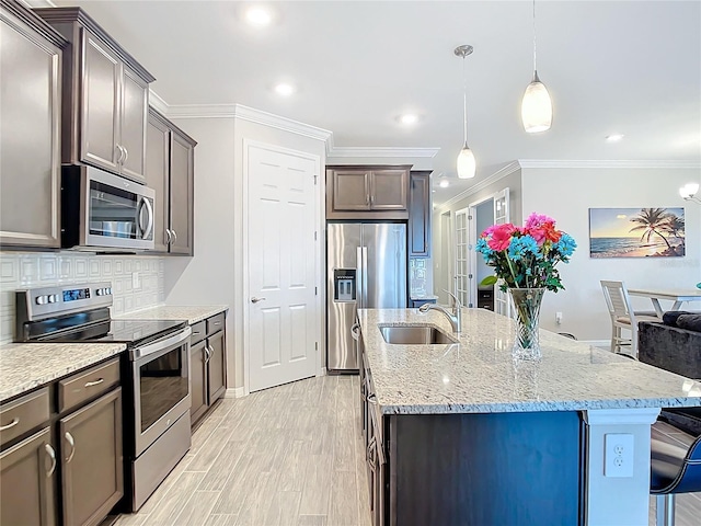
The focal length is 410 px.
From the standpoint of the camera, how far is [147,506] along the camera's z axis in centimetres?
206

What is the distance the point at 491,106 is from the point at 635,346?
3247 mm

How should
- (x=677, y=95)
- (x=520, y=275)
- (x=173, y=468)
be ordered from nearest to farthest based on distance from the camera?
1. (x=520, y=275)
2. (x=173, y=468)
3. (x=677, y=95)

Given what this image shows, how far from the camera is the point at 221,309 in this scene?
345 cm

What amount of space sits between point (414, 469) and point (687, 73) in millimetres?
3670

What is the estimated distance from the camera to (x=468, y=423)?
3.92 feet

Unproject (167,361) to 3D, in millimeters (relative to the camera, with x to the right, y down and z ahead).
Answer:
(-1046, 559, 2316)

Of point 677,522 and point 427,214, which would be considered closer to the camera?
point 677,522

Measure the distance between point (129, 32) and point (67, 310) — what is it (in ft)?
5.54

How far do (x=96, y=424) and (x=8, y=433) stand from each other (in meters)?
0.51

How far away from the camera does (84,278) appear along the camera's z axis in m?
2.56

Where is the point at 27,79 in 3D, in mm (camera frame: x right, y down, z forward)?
(-1321, -751, 1664)

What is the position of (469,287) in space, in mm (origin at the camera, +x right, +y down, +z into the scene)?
(2213, 459, 7570)

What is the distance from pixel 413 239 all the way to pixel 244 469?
3.07 metres

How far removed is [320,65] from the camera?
288 cm

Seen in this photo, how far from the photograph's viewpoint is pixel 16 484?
130cm

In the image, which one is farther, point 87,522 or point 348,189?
point 348,189

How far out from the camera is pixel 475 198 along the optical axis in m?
7.68

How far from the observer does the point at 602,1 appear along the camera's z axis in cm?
221

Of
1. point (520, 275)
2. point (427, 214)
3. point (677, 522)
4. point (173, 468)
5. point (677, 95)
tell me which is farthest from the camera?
point (427, 214)

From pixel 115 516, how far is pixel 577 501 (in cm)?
204

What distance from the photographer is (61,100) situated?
6.04 feet

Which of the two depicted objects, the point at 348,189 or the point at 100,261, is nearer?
the point at 100,261
